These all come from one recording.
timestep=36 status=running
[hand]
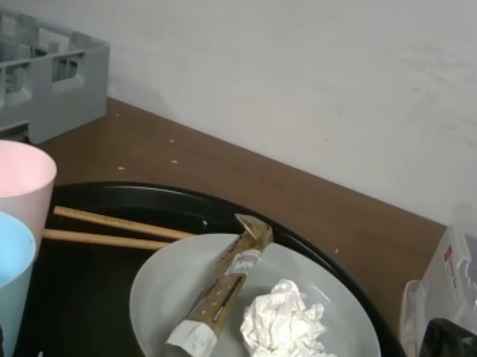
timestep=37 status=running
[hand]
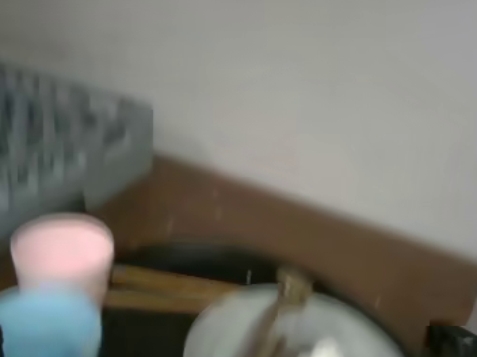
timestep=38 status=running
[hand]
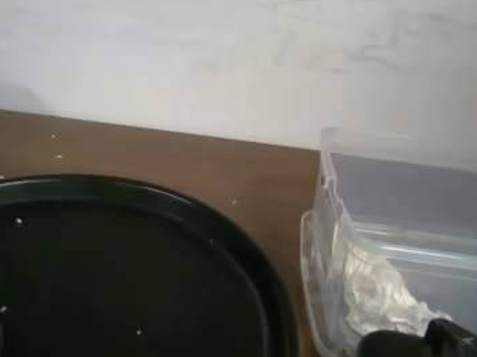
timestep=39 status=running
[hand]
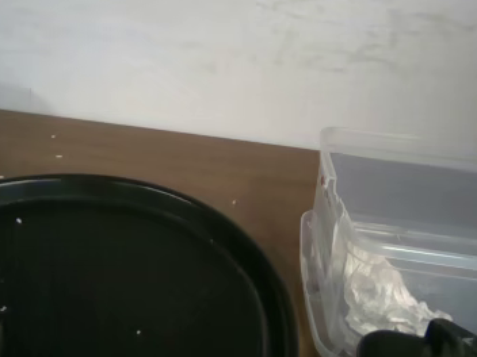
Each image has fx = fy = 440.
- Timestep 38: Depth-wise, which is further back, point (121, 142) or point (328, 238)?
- point (121, 142)
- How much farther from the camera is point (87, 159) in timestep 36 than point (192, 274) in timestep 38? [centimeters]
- 14.8 cm
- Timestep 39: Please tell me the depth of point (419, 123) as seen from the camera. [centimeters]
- 61.6 cm
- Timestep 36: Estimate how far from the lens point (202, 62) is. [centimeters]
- 64.6 cm
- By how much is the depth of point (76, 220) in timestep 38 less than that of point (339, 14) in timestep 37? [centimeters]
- 17.5 cm
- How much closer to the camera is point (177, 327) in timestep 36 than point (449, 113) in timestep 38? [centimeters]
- 31.2 cm
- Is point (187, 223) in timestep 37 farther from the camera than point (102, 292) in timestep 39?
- yes
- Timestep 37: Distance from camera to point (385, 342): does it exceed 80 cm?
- no
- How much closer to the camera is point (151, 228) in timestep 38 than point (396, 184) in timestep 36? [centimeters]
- 20.3 cm
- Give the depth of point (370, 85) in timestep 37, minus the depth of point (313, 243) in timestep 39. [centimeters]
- 21.4 cm
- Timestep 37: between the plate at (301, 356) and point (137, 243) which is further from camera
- point (137, 243)
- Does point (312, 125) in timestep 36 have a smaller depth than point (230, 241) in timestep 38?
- no
